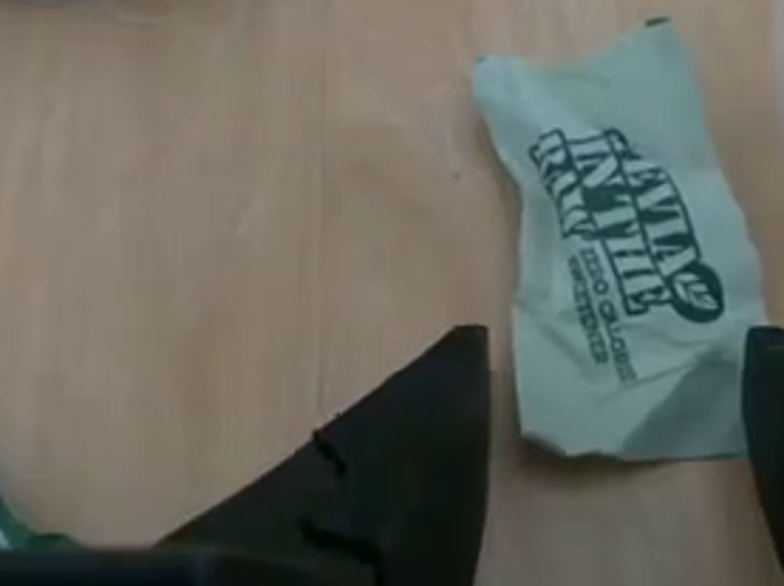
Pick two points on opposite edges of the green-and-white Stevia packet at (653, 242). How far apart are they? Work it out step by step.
Actual size ≈ 3.0 cm
Opposite edges: (519, 261), (746, 230)
Size in the image = √((746 − 519)² + (261 − 230)²) = 229 px
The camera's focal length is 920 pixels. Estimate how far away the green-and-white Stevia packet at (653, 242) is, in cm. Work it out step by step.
Distance = focal length × actual size / size in the image = 920 × 3.0 / 229 = 12.1 cm
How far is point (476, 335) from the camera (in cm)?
10.3
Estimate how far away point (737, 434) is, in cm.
10.7
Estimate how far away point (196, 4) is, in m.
0.143
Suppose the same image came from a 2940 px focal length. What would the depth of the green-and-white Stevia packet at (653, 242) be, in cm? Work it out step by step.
Distance = focal length × actual size / size in the image = 2940 × 3.0 / 229 = 38.5 cm
